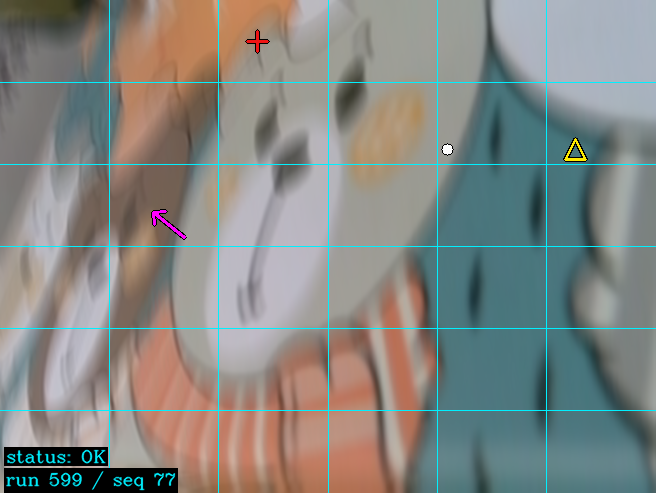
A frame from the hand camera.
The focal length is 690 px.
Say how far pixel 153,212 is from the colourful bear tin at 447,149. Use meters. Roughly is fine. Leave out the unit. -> 0.05
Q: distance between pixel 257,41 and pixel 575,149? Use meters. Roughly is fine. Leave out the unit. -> 0.05
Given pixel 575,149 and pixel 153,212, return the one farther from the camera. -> pixel 153,212
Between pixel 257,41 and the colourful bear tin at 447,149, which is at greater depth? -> pixel 257,41
